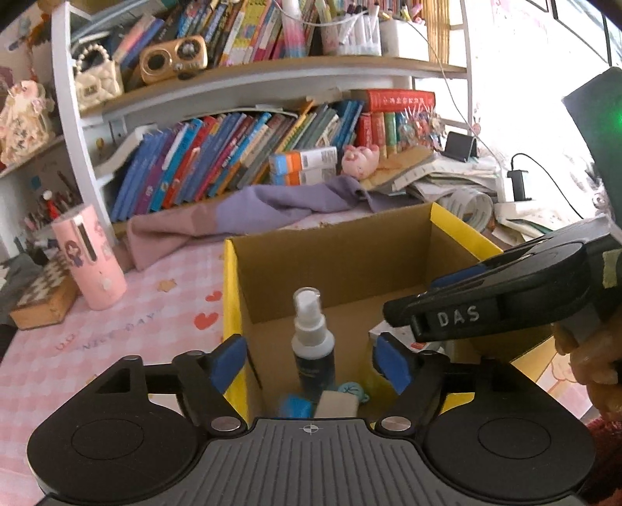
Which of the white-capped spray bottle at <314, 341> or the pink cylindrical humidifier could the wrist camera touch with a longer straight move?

the pink cylindrical humidifier

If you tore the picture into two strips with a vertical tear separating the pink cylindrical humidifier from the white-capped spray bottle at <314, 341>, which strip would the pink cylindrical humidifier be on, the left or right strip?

left

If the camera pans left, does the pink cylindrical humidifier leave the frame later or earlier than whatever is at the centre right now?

later

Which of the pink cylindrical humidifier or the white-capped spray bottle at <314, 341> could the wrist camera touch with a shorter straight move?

the white-capped spray bottle

